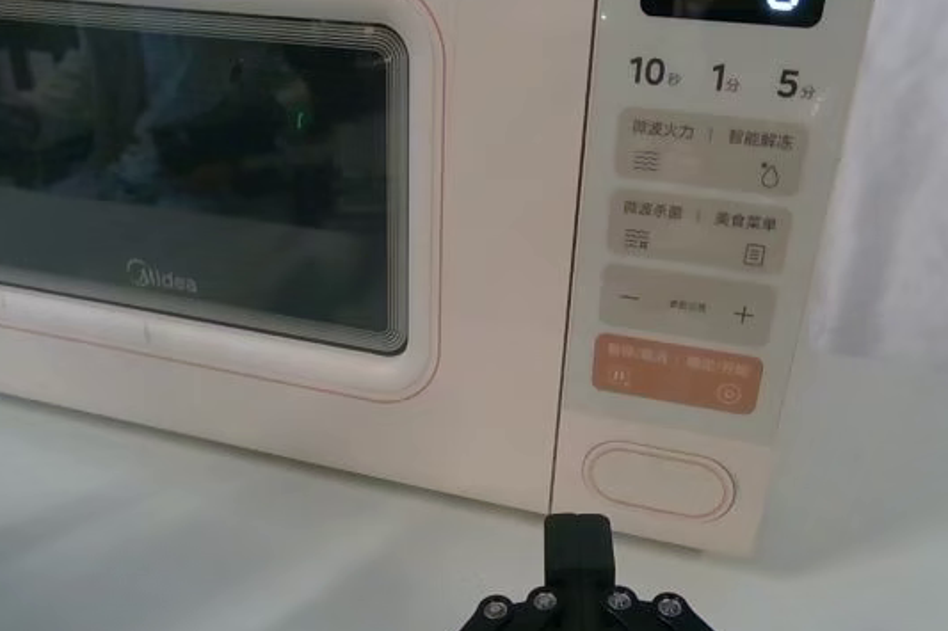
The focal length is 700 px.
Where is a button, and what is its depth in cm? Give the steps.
Pixel: (626, 473)
Edges: (583, 467), (735, 495)
Size in pixels = √((735 − 583)² + (495 − 467)²) = 155 px
True size ≈ 5.7 cm
Depth = focal length × true size ÷ size in pixels = 700 × 5.7 ÷ 155 = 25.7 cm
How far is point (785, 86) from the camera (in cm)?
20.6
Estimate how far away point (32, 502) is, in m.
0.29
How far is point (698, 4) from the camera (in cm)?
20.4
